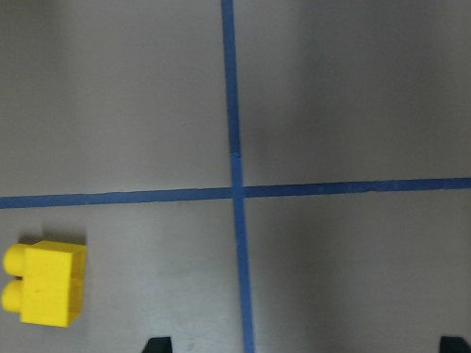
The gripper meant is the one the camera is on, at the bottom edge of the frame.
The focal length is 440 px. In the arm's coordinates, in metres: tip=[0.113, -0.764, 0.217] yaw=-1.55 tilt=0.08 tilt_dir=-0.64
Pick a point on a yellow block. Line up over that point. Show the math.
Yellow block: at (46, 282)
Going straight down, the gripper lands at: (278, 241)
Error right in the picture ≈ -0.189 m
Error up in the picture ≈ -0.024 m
Picture right, in the arm's axes = (cos(yaw), sin(yaw)) = (cos(-1.55), sin(-1.55)) = (0.021, -1.000)
Picture up, in the arm's axes = (-sin(yaw), cos(yaw)) = (1.000, 0.021)
Move = error right × picture right + error up × picture up = -0.189 × (0.021, -1.000) + (-0.024) × (1.000, 0.021) = (-0.028, 0.188) m
New position = tip + move = (0.113, -0.764) + (-0.028, 0.188) = (0.085, -0.576) m
Distance to move = √((-0.028)² + 0.188²) = 0.190 m
Lined up before moving (within 0.02 m)? 0.190 ≥ 0.02, so no
